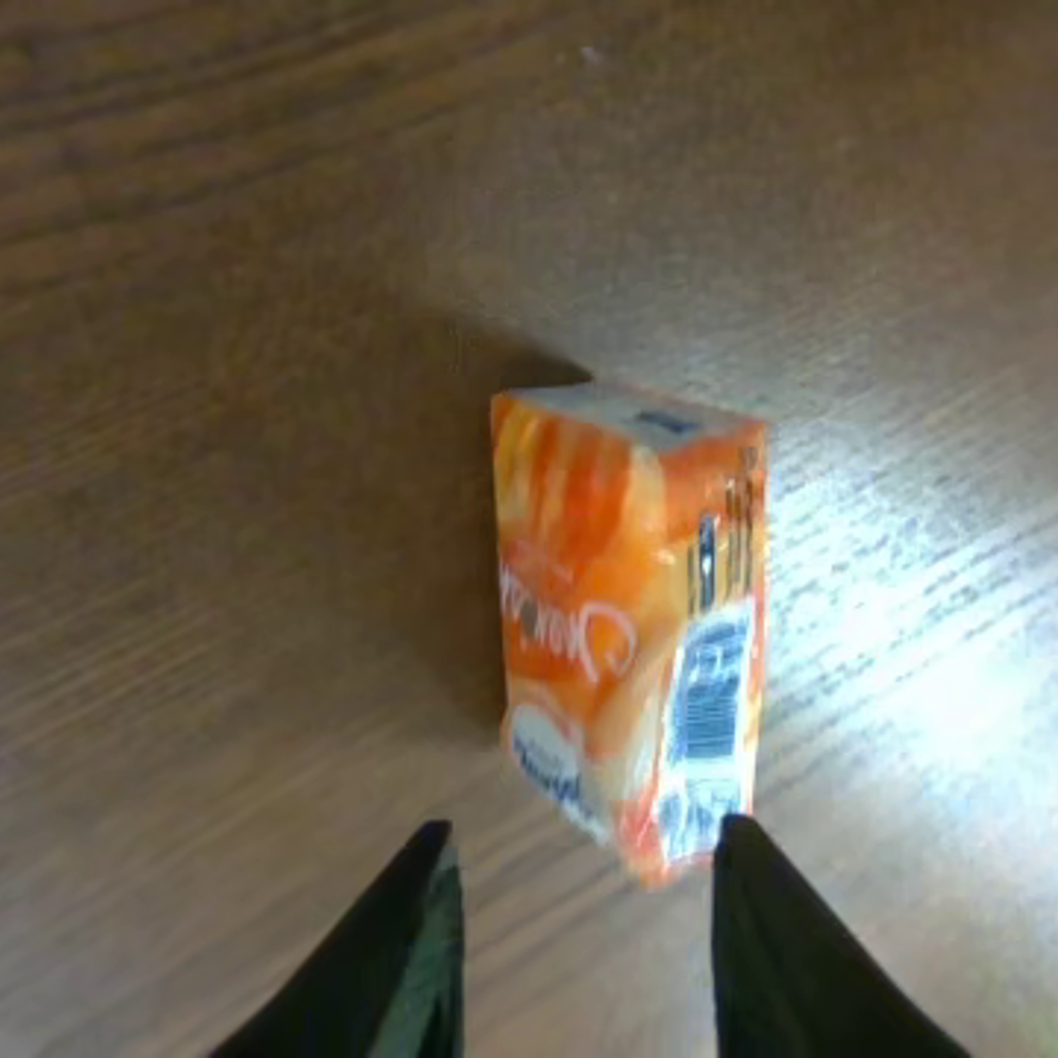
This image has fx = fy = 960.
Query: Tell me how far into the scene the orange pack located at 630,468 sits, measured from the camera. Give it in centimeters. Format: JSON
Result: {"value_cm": 13.6}
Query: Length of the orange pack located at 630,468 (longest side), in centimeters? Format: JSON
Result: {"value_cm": 7.7}
